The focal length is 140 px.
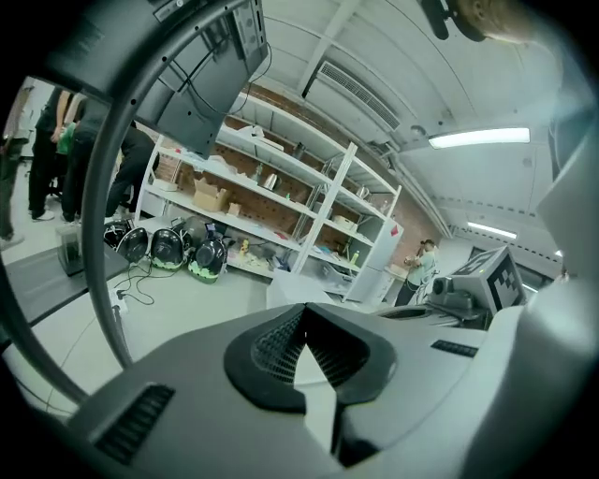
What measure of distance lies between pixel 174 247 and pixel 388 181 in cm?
342.4

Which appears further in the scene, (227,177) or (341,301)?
(341,301)

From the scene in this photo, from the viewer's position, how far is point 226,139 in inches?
53.97

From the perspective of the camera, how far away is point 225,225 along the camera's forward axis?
175.0cm

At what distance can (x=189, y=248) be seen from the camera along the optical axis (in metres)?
1.208

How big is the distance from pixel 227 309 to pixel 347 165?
191.5cm

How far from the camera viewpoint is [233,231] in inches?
76.54

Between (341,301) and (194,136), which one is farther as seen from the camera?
(341,301)

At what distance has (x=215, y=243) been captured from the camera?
1.200m

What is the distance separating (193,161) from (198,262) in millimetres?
967

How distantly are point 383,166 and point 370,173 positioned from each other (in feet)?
3.780

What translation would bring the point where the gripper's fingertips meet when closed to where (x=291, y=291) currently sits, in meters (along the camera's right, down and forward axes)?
(-0.099, 0.388, 0.992)

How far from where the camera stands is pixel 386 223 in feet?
6.190

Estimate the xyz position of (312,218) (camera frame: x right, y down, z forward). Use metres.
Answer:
(0.149, -0.298, 2.220)

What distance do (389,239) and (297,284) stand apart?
1.702 m

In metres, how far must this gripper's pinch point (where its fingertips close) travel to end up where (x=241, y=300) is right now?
1.360

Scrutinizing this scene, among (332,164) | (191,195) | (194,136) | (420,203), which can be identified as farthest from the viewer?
(420,203)

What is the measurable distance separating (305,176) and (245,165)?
87.4 centimetres

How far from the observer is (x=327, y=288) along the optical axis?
1933 millimetres

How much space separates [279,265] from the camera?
70.21 inches

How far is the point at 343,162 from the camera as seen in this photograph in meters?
1.485

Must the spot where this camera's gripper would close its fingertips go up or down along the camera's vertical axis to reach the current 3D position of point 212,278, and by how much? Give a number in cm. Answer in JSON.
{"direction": "down", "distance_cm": 32.7}

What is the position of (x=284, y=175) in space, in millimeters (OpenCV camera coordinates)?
(-274, -909, 1966)

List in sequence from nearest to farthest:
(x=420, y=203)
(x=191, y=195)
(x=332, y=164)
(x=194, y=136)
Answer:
(x=194, y=136) < (x=191, y=195) < (x=332, y=164) < (x=420, y=203)

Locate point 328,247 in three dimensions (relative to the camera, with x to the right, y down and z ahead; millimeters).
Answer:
(465, 182, 2475)

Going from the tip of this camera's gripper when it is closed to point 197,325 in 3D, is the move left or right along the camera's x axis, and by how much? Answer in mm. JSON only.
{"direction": "left", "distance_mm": 726}

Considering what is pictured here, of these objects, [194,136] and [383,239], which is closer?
[194,136]
